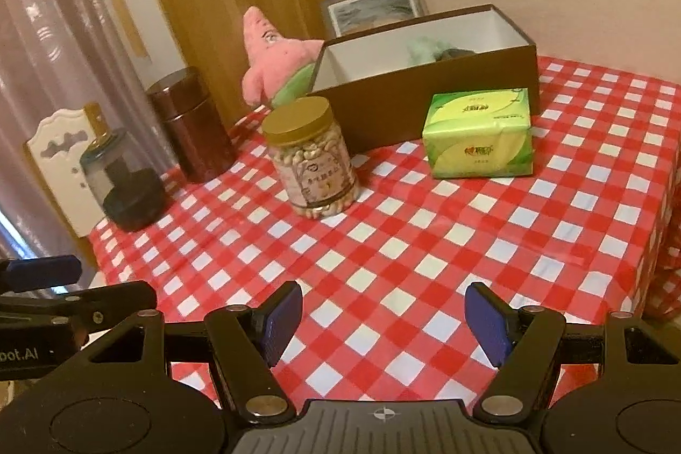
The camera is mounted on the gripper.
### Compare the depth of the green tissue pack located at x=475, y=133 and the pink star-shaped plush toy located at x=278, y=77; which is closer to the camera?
Should be the green tissue pack.

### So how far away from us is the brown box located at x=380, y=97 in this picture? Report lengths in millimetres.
Roughly 573mm.

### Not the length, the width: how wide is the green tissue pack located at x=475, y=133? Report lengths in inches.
The green tissue pack located at x=475, y=133: about 5.2in.

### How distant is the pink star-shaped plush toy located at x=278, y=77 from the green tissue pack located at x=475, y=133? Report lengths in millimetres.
Somewhere around 447mm.

